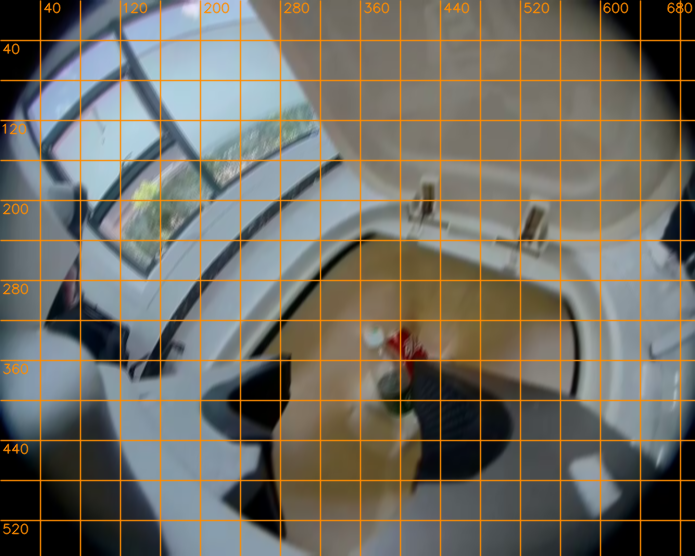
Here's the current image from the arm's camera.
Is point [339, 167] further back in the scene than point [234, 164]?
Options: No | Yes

Yes

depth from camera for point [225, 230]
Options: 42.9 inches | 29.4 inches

42.9 inches

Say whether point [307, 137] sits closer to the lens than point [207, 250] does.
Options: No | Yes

No

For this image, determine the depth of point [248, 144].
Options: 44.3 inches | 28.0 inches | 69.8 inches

44.3 inches

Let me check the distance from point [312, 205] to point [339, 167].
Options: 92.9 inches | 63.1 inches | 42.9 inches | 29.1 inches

29.1 inches

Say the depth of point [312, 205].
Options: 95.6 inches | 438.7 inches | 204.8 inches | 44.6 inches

44.6 inches

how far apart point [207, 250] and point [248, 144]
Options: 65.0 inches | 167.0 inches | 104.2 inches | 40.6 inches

40.6 inches

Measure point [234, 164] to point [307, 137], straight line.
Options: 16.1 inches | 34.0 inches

34.0 inches

